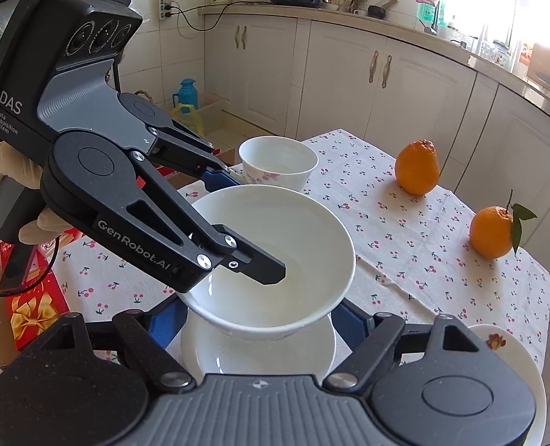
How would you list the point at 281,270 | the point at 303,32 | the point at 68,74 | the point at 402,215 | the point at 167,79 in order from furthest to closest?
the point at 167,79, the point at 303,32, the point at 402,215, the point at 281,270, the point at 68,74

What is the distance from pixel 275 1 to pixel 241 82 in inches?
22.32

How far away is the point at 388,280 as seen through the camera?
30.7 cm

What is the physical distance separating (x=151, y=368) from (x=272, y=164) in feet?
1.301

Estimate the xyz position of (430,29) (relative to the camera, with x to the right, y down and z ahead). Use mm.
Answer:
(735, -906, 936)

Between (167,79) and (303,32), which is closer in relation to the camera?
(303,32)

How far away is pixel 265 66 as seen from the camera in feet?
4.482

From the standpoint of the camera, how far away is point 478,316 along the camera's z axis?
27.9cm

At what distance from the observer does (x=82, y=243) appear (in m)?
0.295

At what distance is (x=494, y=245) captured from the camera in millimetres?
327

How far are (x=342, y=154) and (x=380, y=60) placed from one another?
0.734m

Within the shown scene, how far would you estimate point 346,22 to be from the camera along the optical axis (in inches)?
35.86

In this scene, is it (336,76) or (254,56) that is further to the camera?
(254,56)

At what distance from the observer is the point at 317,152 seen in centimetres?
50.8

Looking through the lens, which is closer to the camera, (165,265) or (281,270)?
(165,265)

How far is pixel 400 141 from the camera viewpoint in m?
1.056

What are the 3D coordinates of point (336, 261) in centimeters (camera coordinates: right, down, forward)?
(3.4, 2.1, 15.4)

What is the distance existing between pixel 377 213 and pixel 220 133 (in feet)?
5.149

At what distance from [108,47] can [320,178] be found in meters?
0.369

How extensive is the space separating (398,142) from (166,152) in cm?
110.9

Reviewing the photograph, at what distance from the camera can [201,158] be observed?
0.185m

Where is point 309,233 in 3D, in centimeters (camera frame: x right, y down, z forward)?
(2.1, 0.6, 17.4)

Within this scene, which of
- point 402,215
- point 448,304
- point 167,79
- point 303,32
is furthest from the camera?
point 167,79
